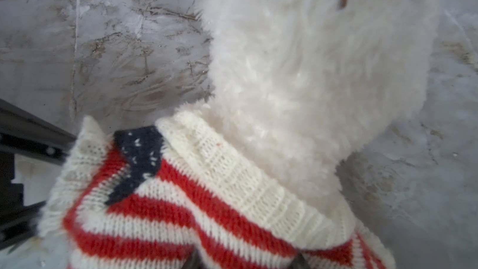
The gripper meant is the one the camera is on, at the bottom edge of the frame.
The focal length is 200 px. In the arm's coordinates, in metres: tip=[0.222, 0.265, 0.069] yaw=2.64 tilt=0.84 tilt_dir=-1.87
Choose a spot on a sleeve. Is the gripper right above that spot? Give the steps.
Sleeve: at (130, 247)
Going straight down, the gripper lands at: (242, 258)
Error right in the image: about -0.039 m
Error up in the image: about 0.007 m
Image right, in the arm's axes = (cos(yaw), sin(yaw)) = (cos(2.64), sin(2.64)) = (-0.877, 0.481)
Image up, in the arm's axes = (-sin(yaw), cos(yaw)) = (-0.481, -0.877)
Move = error right * image right + error up * image up = -0.039 * (-0.877, 0.481) + 0.007 * (-0.481, -0.877) = (0.031, -0.025) m
New position = tip + move = (0.222, 0.265) + (0.031, -0.025) = (0.253, 0.240) m
Distance to move = sqrt(0.031^2 + (-0.025)^2) = 0.040 m
Lined up (within 0.02 m)? 0.040 >= 0.02, so no
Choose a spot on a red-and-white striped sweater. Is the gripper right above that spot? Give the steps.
Red-and-white striped sweater: at (158, 192)
Going straight down, the gripper lands at: (242, 258)
Error right in the image: about -0.031 m
Error up in the image: about 0.027 m
Image right, in the arm's axes = (cos(yaw), sin(yaw)) = (cos(2.64), sin(2.64)) = (-0.877, 0.481)
Image up, in the arm's axes = (-sin(yaw), cos(yaw)) = (-0.481, -0.877)
Move = error right * image right + error up * image up = -0.031 * (-0.877, 0.481) + 0.027 * (-0.481, -0.877) = (0.014, -0.039) m
New position = tip + move = (0.222, 0.265) + (0.014, -0.039) = (0.236, 0.226) m
Distance to move = sqrt(0.014^2 + (-0.039)^2) = 0.041 m
Lined up (within 0.02 m)? 0.041 >= 0.02, so no
